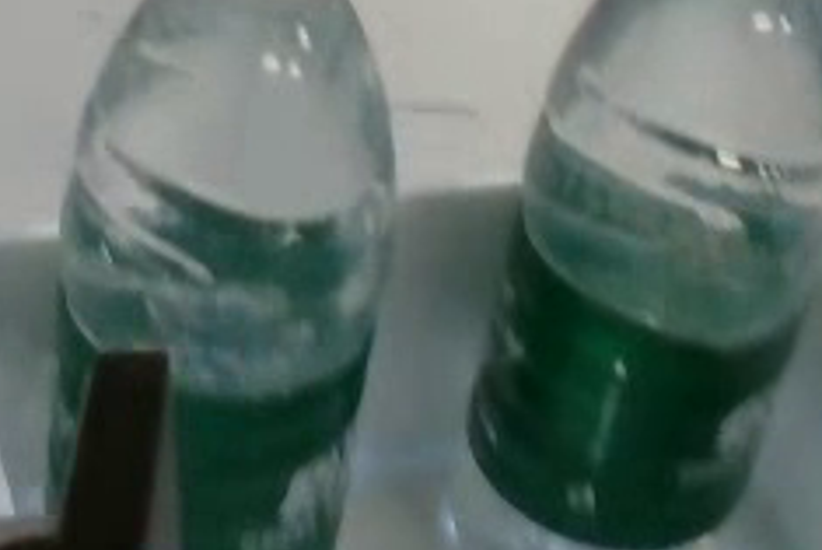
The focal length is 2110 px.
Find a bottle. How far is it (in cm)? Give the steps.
Position in the image: (225, 229)
Endpoints: (72, 183), (388, 244)
Size in pixels = √((388 − 72)² + (244 − 183)²) = 322 px
Actual size ≈ 5.6 cm
Depth = focal length × actual size / size in pixels = 2110 × 5.6 / 322 = 36.7 cm
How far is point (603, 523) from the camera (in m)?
0.427
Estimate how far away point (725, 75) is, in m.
0.372
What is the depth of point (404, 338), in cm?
47.2
